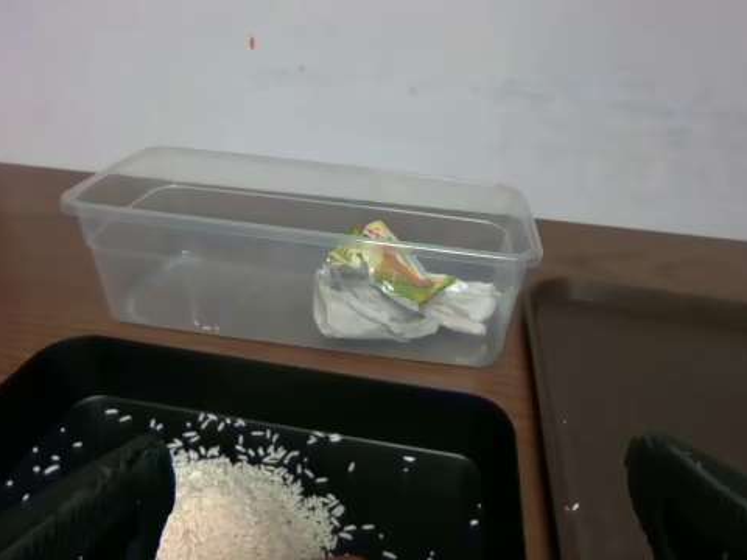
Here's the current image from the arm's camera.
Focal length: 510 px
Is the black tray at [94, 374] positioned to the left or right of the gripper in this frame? left
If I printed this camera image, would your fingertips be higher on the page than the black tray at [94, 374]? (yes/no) no
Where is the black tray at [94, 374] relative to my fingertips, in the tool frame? left by 7.3 inches, down by 4.5 inches and forward by 7.0 inches
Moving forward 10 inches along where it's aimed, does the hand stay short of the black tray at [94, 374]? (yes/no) no
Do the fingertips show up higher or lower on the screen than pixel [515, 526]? higher
